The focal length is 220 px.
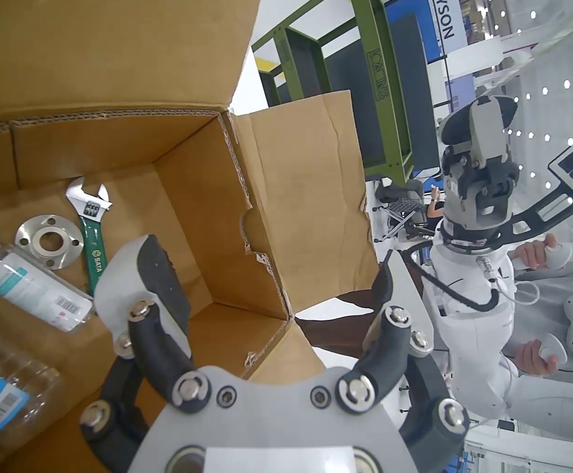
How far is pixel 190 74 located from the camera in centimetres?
15.2

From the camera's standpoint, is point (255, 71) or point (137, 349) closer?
point (137, 349)

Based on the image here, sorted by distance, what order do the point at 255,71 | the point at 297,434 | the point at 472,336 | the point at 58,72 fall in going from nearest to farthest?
the point at 297,434 < the point at 58,72 < the point at 472,336 < the point at 255,71

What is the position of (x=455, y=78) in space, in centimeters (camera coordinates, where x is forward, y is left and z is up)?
(467.7, -365.7, 341.1)

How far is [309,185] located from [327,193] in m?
0.022

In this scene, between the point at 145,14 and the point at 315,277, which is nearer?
the point at 145,14

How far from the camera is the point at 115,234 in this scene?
0.803 feet

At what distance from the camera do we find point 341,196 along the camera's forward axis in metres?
0.243

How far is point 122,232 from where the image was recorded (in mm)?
251

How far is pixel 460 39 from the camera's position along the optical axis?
442.1cm

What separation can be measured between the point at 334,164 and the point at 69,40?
210 millimetres

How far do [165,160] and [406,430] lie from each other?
1.042 feet

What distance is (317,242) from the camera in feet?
0.825

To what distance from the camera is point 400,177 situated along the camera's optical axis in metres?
0.839

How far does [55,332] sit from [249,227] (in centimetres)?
22.2

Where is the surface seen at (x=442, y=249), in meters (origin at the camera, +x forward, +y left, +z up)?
(0.286, -0.201, -0.017)

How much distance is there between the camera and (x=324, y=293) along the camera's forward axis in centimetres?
27.2
